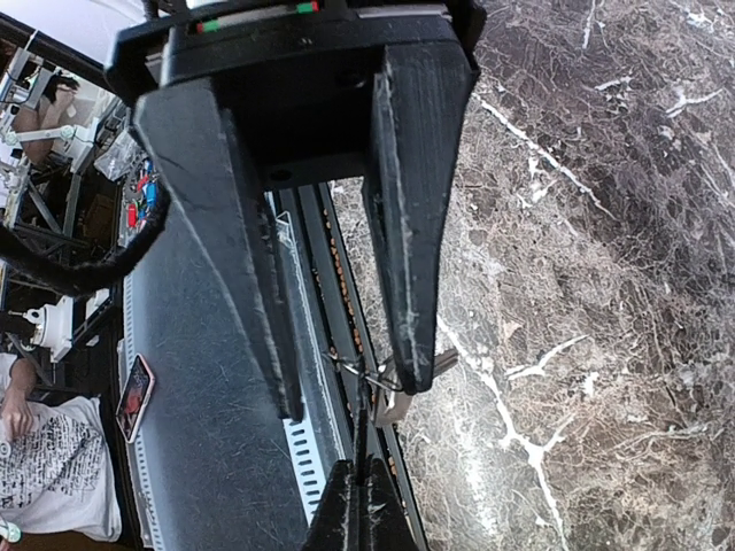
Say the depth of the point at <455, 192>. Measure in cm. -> 35 cm, roughly.
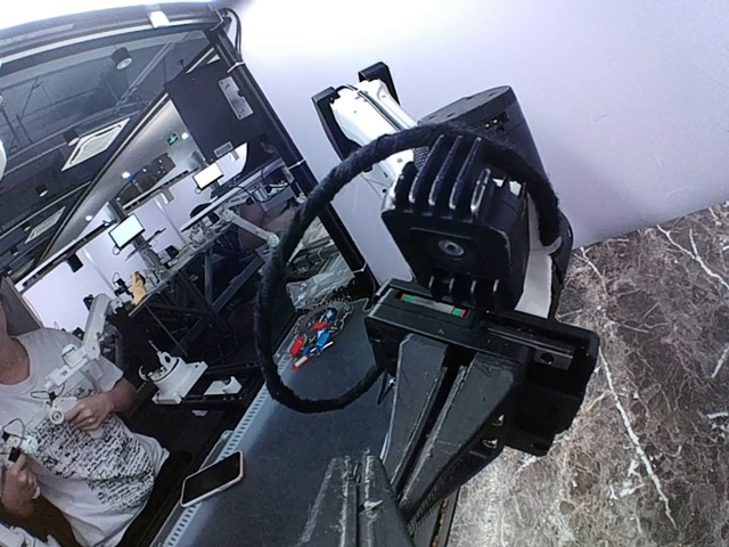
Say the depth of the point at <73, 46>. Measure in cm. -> 39 cm, roughly.
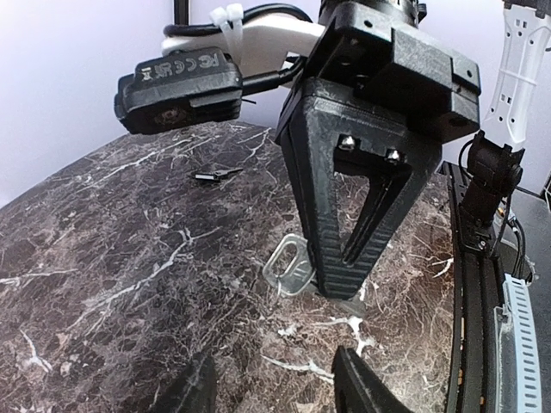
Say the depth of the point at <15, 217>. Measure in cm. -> 37 cm, roughly.
